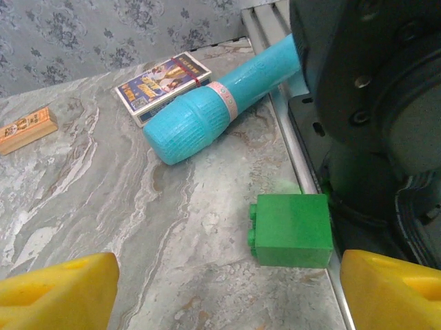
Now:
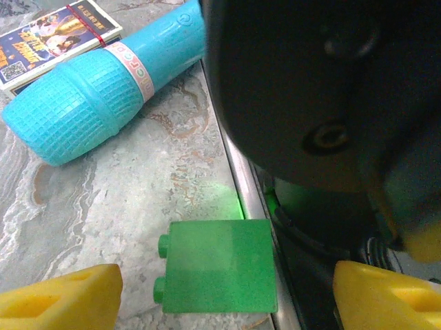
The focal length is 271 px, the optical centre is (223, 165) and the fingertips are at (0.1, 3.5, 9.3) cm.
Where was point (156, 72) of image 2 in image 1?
[240, 101]
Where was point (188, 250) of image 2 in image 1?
[270, 213]
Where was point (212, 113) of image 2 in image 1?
[279, 131]
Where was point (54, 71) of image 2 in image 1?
[176, 100]
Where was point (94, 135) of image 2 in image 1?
[198, 143]
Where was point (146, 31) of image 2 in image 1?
[234, 73]
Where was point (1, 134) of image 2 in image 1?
[128, 146]
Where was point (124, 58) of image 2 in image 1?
[220, 92]
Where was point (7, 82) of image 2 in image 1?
[135, 110]
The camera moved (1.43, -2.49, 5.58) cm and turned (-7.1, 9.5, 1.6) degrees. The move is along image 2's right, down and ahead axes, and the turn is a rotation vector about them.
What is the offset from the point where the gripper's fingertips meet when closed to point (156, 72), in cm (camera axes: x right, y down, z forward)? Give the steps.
In image 1: (240, 101)
Lens distortion: small
Corrected for the turn = (240, 101) rotated by (7.1, -9.5, -1.6) degrees = (192, 64)
Parallax in x = 192 - 156 = 36 px
Pixels from centre = 192 - 223 = -31 px
Depth = (focal length * move right - pixels from centre * move ahead) / parallax = (271 * 1.43 - (-31) * 5.58) / 36 = (387.53 - (-172.98)) / 36 = 560.51 / 36 = 15.6 cm
Right of the camera = (x - centre x) * depth / focal length = (156 - 223) * 15.6 / 271 = -3.9 cm
Down from the camera = (y - centre y) * depth / focal length = (72 - 165) * 15.6 / 271 = -5.4 cm
Offset = (right, down, depth) - fingertips = (-3.9, -5.4, 15.6) - (0.1, 3.5, 9.3) = (-4.0, -8.9, 6.3) cm
Is that point where the fingertips would close? no
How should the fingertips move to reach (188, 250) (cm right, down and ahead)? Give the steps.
In image 1: (270, 213)
Lens distortion: small
Corrected for the turn = (270, 213) rotated by (7.1, -9.5, -1.6) degrees = (225, 178)
Parallax in y = 178 - 250 = -72 px
Pixels from centre = 178 - 165 = 13 px
Depth = (focal length * move down - pixels from centre * move ahead) / parallax = (271 * (-2.49) - 13 * 5.58) / (-72) = (-674.79 - 72.54) / (-72) = -747.33 / (-72) = 10.4 cm
Right of the camera = (x - centre x) * depth / focal length = (188 - 223) * 10.4 / 271 = -1.3 cm
Down from the camera = (y - centre y) * depth / focal length = (250 - 165) * 10.4 / 271 = 3.3 cm
Offset = (right, down, depth) - fingertips = (-1.3, 3.3, 10.4) - (0.1, 3.5, 9.3) = (-1.4, -0.2, 1.1) cm
Is that point where the fingertips would close? maybe
